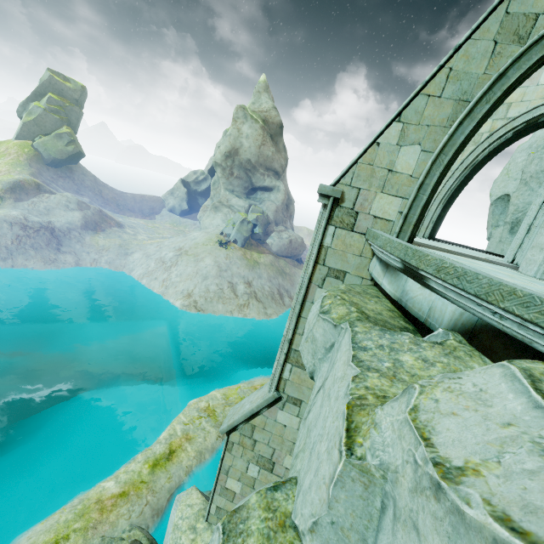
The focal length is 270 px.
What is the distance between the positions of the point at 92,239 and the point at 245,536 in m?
45.2

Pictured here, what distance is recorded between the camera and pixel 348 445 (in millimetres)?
1610

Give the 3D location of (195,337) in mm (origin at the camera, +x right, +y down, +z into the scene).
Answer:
(-8238, 7041, 29453)

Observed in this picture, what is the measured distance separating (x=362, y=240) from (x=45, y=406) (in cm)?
2806

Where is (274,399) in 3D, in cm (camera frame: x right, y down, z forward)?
(7, 312, 663)

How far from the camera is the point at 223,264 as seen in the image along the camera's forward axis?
35.9 meters

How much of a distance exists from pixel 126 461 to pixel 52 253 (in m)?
30.1

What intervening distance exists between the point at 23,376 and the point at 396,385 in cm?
3151

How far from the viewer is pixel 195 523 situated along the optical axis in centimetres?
820

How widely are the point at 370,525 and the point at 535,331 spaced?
1817 millimetres

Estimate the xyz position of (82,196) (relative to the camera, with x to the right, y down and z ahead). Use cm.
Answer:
(-3619, -1433, 5181)

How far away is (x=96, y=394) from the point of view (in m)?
19.7

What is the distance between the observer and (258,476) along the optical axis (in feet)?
24.1

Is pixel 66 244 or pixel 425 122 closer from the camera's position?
pixel 425 122

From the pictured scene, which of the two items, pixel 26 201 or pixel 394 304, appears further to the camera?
pixel 26 201

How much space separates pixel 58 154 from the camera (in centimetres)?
5003

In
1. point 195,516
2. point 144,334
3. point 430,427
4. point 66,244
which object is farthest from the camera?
point 66,244

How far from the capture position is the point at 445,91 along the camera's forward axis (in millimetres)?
4449

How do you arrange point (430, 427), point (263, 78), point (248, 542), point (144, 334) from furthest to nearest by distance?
point (263, 78)
point (144, 334)
point (248, 542)
point (430, 427)

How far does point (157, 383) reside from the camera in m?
24.1

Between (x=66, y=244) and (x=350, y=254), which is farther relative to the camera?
(x=66, y=244)

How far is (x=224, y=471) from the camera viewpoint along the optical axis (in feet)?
25.0

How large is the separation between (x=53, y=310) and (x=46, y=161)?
36.3 metres
